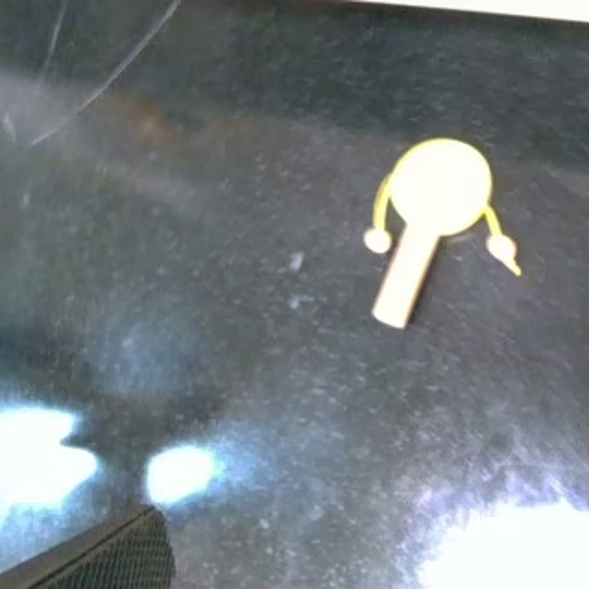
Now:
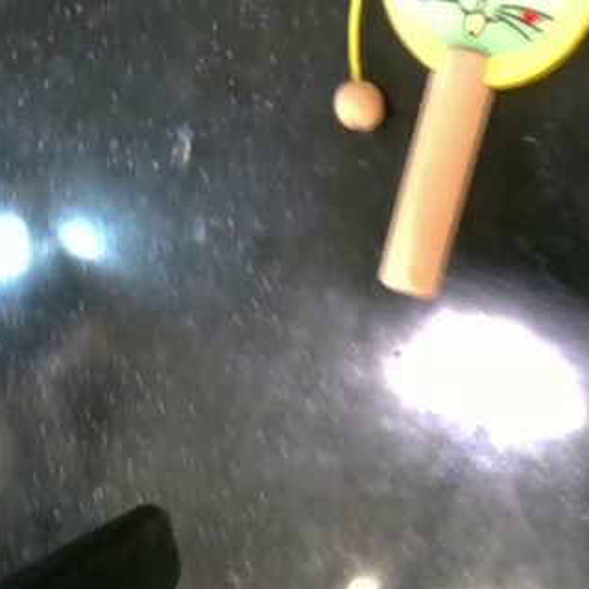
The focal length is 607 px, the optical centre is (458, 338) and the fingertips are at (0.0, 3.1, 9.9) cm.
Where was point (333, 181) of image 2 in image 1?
[363, 277]
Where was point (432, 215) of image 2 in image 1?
[401, 289]
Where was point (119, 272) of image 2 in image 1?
[249, 323]
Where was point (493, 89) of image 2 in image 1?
[441, 236]
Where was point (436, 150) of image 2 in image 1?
[407, 255]
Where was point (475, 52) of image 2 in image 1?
[429, 217]
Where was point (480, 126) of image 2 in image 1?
[432, 251]
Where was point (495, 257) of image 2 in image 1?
[439, 314]
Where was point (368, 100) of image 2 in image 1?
[383, 239]
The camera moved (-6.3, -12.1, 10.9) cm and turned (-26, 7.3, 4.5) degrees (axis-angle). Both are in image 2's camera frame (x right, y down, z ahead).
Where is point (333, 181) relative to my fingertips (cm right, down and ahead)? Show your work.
In image 1: (363, 277)
Lens distortion: small
Corrected for the turn = (363, 277) rotated by (26, -7.3, -4.5) degrees = (239, -32)
Shift in y = -32 - 181 = -213 px
Pixels from centre = -32 - 338 = -370 px
Depth = (focal length * move down - pixels from centre * move ahead) / shift = (607 * (-12.1) - (-370) * 10.9) / (-213) = (-7344.7 - (-4033)) / (-213) = -3311.7 / (-213) = 15.5 cm
Right of the camera = (x - centre x) * depth / focal length = (333 - 458) * 15.5 / 607 = -3.2 cm
Down from the camera = (y - centre y) * depth / focal length = (181 - 338) * 15.5 / 607 = -4.0 cm
Offset = (right, down, depth) - fingertips = (-3.2, -4.0, 15.5) - (0.0, 3.1, 9.9) = (-3.2, -7.1, 5.6) cm
If I closed now, would that point be between the fingertips? no
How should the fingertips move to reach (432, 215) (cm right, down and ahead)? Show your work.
In image 1: (401, 289)
Lens distortion: small
Corrected for the turn = (401, 289) rotated by (26, -7.3, -4.5) degrees = (288, -17)
Shift in y = -17 - 215 = -232 px
Pixels from centre = -17 - 338 = -355 px
Depth = (focal length * move down - pixels from centre * move ahead) / shift = (607 * (-12.1) - (-355) * 10.9) / (-232) = (-7344.7 - (-3869.5)) / (-232) = -3475.2 / (-232) = 15.0 cm
Right of the camera = (x - centre x) * depth / focal length = (432 - 458) * 15.0 / 607 = -0.6 cm
Down from the camera = (y - centre y) * depth / focal length = (215 - 338) * 15.0 / 607 = -3.0 cm
Offset = (right, down, depth) - fingertips = (-0.6, -3.0, 15.0) - (0.0, 3.1, 9.9) = (-0.6, -6.1, 5.1) cm
If I closed now, would that point be between the fingertips? no
